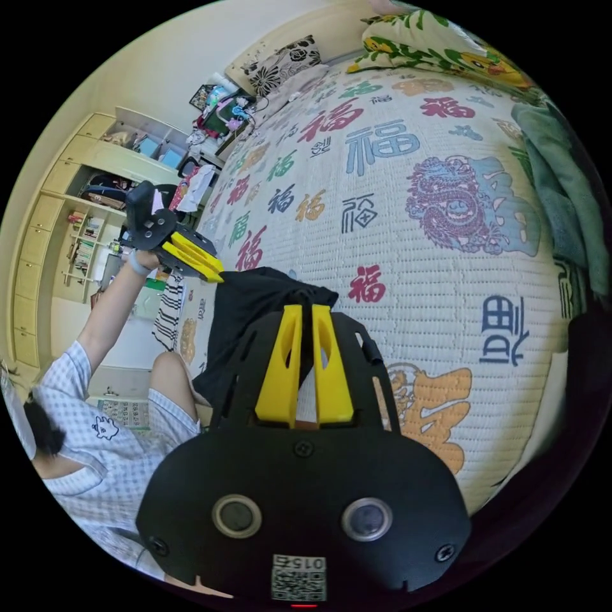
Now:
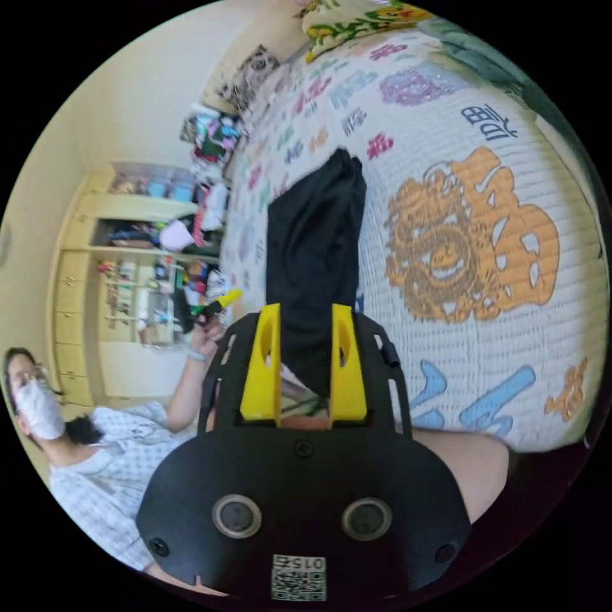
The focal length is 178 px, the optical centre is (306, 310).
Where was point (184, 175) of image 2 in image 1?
[180, 139]
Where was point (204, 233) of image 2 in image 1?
[178, 213]
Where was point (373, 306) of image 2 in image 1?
hidden
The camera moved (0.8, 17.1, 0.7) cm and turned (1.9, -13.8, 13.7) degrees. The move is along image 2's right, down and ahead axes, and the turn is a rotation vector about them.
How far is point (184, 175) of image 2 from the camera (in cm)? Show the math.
Match in image 1: (180, 139)
Lens distortion: too large to triangulate
Estimated depth ~ 172.1 cm
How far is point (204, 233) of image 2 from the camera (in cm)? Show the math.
Match in image 1: (178, 213)
Lens distortion: too large to triangulate
Estimated depth ~ 129.0 cm
